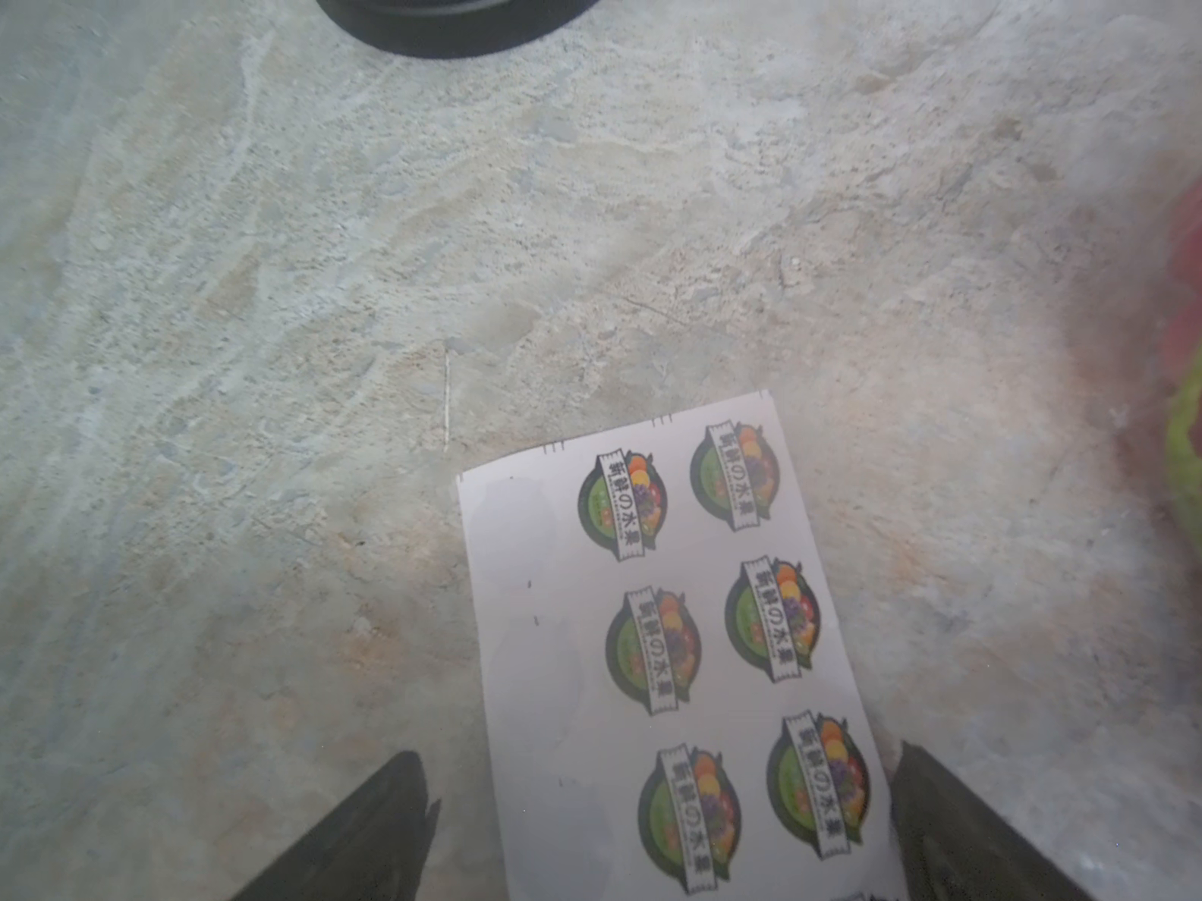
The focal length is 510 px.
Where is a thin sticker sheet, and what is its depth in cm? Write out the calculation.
Pixel: (692, 785)
Edge pixels: (486, 715), (844, 648)
Span in the image = √((844 - 486)² + (715 - 648)²) = 364 px
True span ≈ 7.3 cm
Distance = focal length × true span / span in the image = 510 × 7.3 / 364 = 10.2 cm
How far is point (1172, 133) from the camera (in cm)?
11.7
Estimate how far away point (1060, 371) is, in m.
0.108
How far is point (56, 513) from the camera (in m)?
0.125
